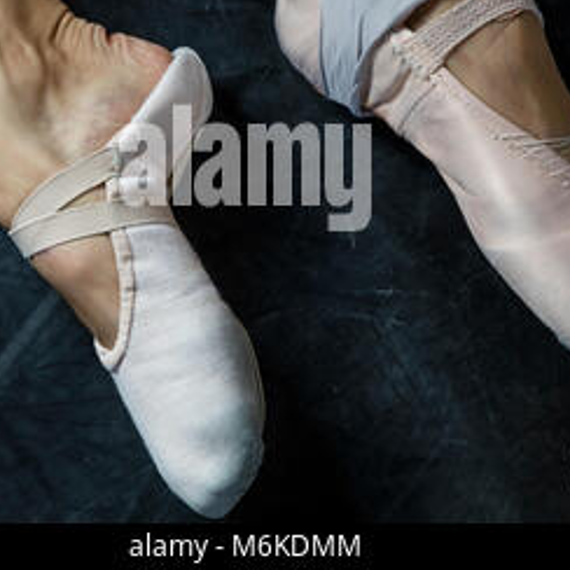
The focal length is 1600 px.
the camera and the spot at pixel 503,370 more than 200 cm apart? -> no
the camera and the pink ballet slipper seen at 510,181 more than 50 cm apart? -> yes
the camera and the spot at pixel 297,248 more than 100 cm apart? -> no
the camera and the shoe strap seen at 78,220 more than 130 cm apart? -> no
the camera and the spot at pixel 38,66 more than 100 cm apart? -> no
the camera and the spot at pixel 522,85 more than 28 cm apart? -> yes
